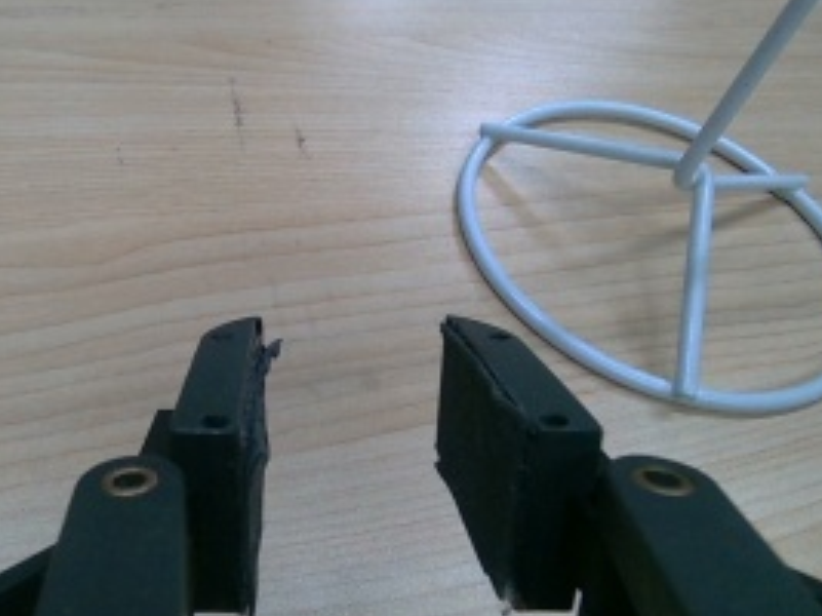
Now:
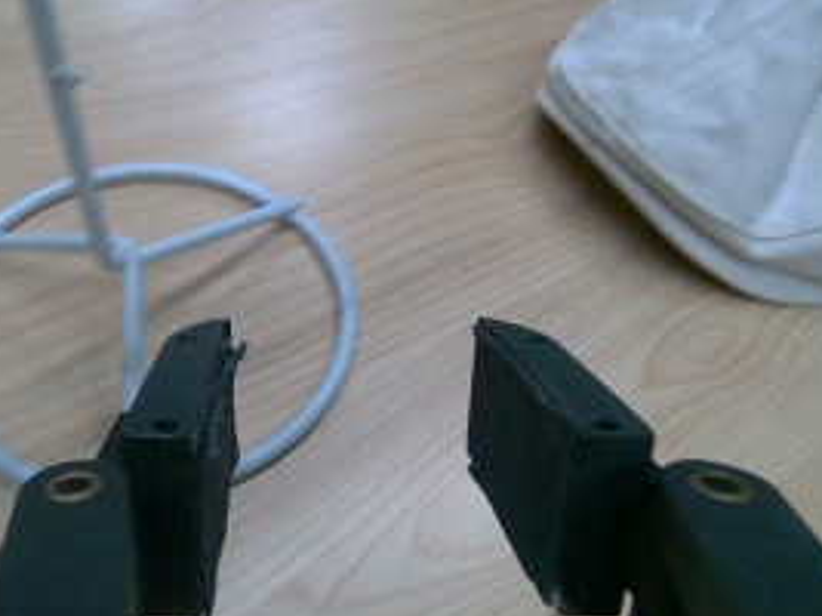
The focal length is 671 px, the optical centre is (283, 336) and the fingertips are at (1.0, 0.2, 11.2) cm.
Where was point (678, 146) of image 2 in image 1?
out of view
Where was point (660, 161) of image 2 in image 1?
out of view
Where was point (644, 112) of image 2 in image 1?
out of view
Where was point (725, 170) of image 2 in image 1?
out of view
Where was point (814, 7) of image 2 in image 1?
out of view
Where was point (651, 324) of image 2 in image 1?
out of view
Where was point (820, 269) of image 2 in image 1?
out of view
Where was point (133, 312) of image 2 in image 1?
[706, 227]
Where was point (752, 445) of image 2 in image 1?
out of view
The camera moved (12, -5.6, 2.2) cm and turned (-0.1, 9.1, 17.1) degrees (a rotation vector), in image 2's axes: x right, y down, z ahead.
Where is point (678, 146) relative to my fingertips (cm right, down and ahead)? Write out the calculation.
In image 1: out of view, so can't triangulate
Depth by eye: about 22.8 cm
Right of the camera: about 13.6 cm
Down from the camera: about -6.5 cm
Offset = (right, down, depth) - fingertips = (13.6, -6.5, 22.8) - (1.0, 0.2, 11.2) = (12.6, -6.7, 11.6) cm
Between the fingers? no
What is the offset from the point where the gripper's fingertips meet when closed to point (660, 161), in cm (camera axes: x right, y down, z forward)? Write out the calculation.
In image 1: out of view, so can't triangulate
Depth by eye: about 22.9 cm
Right of the camera = (x - centre x) * depth / focal length = (660 - 283) * 22.9 / 671 = 12.9 cm
Down from the camera = (y - centre y) * depth / focal length = (161 - 336) * 22.9 / 671 = -6.0 cm
Offset = (right, down, depth) - fingertips = (12.9, -6.0, 22.9) - (1.0, 0.2, 11.2) = (11.9, -6.2, 11.7) cm
Between the fingers? no
